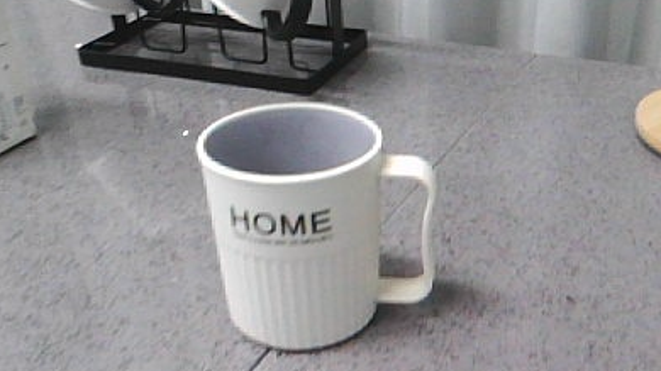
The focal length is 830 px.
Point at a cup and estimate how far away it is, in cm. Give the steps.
Pixel: (329, 292)
Edges: (303, 103), (350, 335)
Apparent size = √((350 - 303)² + (335 - 103)²) = 237 px
Actual size ≈ 11.4 cm
Depth = focal length · actual size / apparent size = 830 · 11.4 / 237 = 39.9 cm
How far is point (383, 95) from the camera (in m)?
0.67
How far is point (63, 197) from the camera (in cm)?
53.6
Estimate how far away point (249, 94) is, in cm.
67.9
